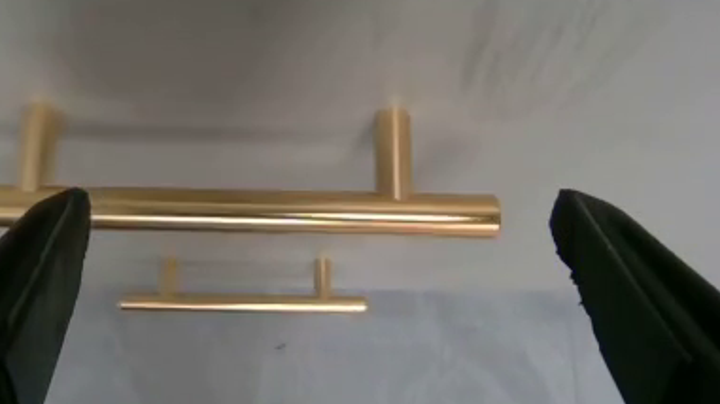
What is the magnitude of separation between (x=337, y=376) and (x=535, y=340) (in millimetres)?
188

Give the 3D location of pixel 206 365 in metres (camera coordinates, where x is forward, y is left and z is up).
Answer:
(0.543, 0.139, -0.148)

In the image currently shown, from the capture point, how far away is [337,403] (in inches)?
21.67

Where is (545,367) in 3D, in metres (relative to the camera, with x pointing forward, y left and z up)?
(0.591, -0.168, -0.153)

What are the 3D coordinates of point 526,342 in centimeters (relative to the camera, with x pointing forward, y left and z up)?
(59.5, -15.1, -13.1)

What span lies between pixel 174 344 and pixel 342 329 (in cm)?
15.4

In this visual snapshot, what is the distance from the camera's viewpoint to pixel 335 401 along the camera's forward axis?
21.68 inches

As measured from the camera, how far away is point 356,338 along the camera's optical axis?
56.9cm

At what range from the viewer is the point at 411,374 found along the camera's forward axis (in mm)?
568

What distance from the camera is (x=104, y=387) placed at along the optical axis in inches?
20.67

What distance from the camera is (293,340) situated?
561mm

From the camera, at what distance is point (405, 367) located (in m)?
0.569

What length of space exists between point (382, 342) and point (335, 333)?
4.4 centimetres

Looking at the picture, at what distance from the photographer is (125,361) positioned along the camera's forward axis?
1.752 feet

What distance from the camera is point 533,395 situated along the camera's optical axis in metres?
0.582

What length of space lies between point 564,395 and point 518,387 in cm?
4.2
